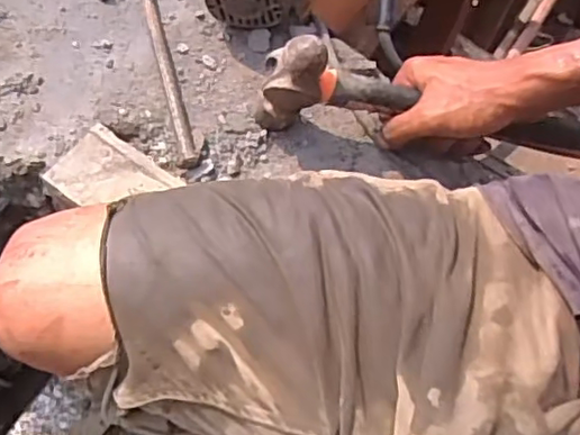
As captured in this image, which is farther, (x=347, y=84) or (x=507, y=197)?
(x=347, y=84)

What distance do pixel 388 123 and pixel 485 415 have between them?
0.251 meters

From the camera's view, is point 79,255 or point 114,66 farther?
point 114,66

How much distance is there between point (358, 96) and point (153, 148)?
180 mm

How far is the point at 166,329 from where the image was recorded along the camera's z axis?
41.6 cm

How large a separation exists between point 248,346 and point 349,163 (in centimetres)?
21.6

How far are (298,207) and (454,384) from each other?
0.129 meters

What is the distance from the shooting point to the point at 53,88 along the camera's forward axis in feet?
1.867

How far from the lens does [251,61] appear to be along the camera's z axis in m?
0.606

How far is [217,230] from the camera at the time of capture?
413 millimetres

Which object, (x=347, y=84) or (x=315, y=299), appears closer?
(x=315, y=299)

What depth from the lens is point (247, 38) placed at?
607 millimetres

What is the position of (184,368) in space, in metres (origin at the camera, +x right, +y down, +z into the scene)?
(-0.066, 0.092, 0.423)

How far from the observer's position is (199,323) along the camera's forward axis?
0.410 m

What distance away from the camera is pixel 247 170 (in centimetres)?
56.7

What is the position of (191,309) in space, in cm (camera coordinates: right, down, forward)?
(-6.1, 5.5, 41.1)

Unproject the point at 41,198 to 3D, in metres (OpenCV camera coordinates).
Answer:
(-0.218, -0.015, 0.561)

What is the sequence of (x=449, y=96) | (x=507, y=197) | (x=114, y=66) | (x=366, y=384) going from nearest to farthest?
(x=366, y=384) < (x=507, y=197) < (x=449, y=96) < (x=114, y=66)

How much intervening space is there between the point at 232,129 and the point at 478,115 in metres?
0.198

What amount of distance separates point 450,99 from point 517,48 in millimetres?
2081

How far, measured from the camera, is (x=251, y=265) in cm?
40.7

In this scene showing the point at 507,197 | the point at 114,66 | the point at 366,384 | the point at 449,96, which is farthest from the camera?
the point at 114,66

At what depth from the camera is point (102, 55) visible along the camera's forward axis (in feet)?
1.936
